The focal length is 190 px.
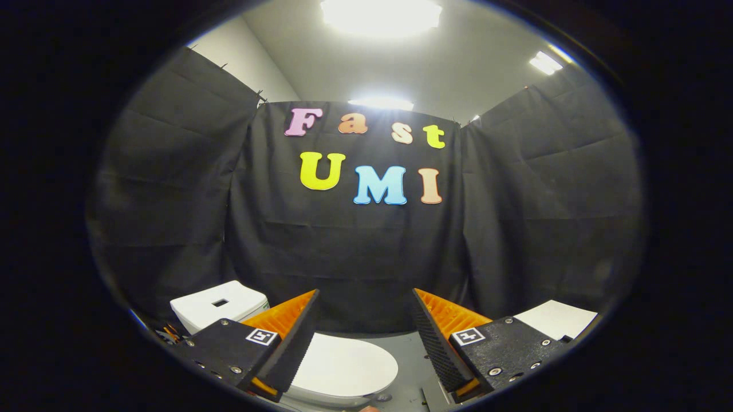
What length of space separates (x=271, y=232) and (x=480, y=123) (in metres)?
2.023

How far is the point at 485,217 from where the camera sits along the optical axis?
3.483 feet

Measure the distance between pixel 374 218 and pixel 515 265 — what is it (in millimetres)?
959

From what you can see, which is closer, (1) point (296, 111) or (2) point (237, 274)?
(2) point (237, 274)

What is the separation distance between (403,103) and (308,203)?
2912mm

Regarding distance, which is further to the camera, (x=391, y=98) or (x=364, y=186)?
(x=391, y=98)

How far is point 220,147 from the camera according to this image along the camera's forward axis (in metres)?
0.900

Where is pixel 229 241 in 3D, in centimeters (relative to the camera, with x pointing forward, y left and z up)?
(102.0, 98.0, -21.8)

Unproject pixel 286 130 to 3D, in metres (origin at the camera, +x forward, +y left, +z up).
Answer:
(1.294, 0.699, 0.786)

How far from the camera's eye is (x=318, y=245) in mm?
1188

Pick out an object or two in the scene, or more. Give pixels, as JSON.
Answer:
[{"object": "small square black-and-white marker", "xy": [262, 336]}, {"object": "toilet", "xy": [343, 394]}, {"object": "lid", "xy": [349, 363]}, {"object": "pale ceiling", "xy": [458, 63]}, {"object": "flat white panel", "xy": [555, 318]}]

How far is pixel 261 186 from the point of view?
113.5 cm

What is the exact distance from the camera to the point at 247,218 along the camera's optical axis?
108.8cm

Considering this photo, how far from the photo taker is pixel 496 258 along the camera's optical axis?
0.876 m

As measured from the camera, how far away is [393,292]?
3.864 ft

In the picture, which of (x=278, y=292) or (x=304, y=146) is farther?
(x=304, y=146)

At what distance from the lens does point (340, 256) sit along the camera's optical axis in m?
1.190

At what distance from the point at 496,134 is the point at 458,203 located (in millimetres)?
733
